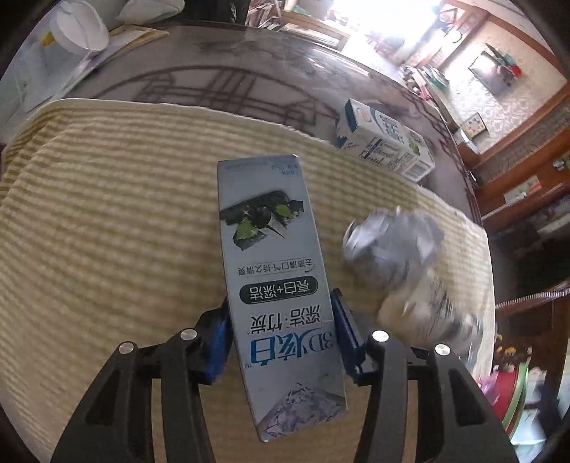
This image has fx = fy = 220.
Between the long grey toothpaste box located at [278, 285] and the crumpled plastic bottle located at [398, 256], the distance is 76 mm.
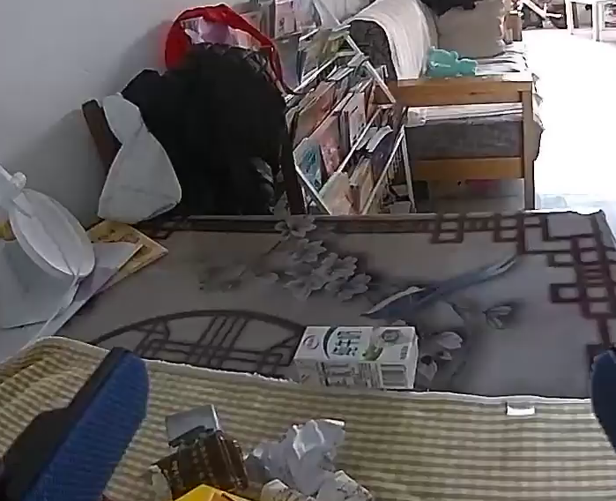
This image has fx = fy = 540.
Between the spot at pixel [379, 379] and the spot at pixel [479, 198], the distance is 1851 mm.
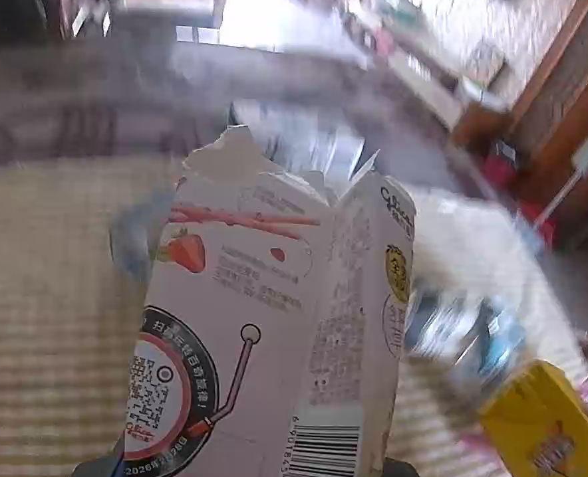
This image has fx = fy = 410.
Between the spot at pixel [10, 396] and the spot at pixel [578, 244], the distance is 2826 mm.
